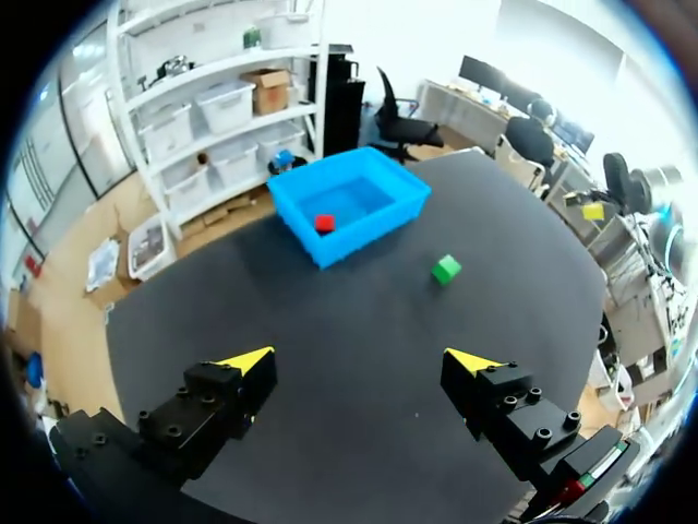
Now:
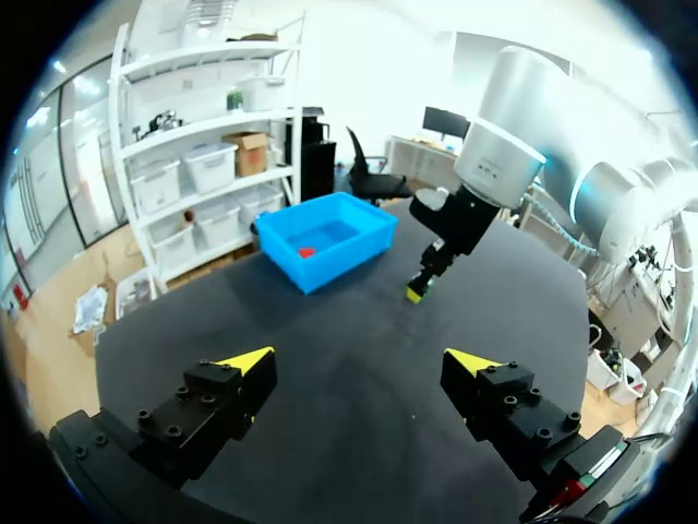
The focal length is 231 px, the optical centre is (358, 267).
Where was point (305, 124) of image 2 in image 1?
[332, 62]
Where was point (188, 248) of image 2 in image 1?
[202, 189]
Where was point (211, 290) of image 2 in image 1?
[219, 261]
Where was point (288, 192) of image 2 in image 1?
[310, 130]
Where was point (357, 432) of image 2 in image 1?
[359, 424]
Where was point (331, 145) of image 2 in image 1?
[359, 84]
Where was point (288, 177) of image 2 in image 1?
[311, 115]
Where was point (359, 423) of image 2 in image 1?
[362, 415]
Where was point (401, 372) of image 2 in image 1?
[410, 367]
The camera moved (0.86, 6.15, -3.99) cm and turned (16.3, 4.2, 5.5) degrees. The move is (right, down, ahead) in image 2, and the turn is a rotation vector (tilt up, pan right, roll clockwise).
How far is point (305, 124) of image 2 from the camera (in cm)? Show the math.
Same point in image 1: (332, 62)
Lens distortion: too large to triangulate
Depth by eye: about 154.8 cm
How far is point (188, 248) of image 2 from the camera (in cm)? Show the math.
Same point in image 1: (202, 189)
Lens distortion: too large to triangulate
Depth by eye: about 114.5 cm
